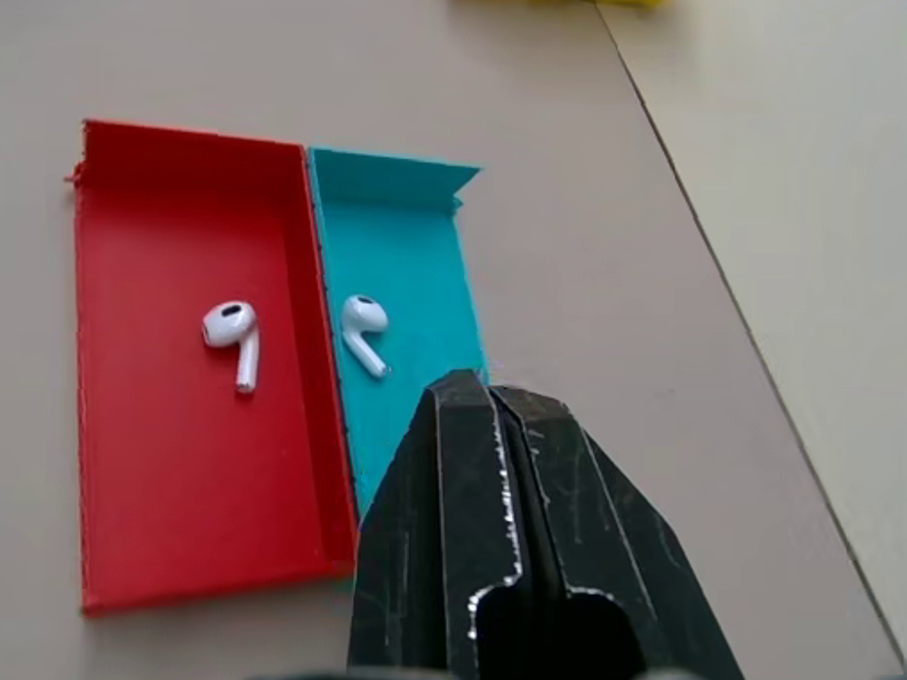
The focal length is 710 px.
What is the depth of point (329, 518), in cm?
21.7
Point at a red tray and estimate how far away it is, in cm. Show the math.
Position in the image: (215, 486)
Edges: (209, 134), (219, 592)
Apparent size = sqrt((219 - 209)^2 + (592 - 134)^2) = 458 px
Real size: about 14.3 cm
Depth = focal length * real size / apparent size = 710 * 14.3 / 458 = 22.2 cm
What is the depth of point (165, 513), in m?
0.20
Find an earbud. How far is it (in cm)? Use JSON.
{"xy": [229, 323], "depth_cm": 22.5}
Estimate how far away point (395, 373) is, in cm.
25.4
